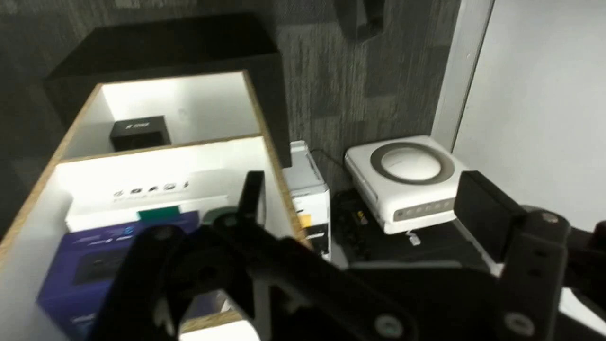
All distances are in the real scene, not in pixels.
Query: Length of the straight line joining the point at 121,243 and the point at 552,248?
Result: Best guess: 0.409 metres.
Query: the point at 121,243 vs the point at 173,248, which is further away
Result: My answer is the point at 121,243.
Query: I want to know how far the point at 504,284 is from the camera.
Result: Somewhere near 0.076 metres.
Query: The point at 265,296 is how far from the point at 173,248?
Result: My estimate is 0.029 metres.
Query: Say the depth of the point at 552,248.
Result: Roughly 0.092 metres.
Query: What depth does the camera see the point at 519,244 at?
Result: 0.094 metres, roughly.
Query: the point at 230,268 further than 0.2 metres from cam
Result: no
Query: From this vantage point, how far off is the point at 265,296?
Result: 0.099 metres from the camera.
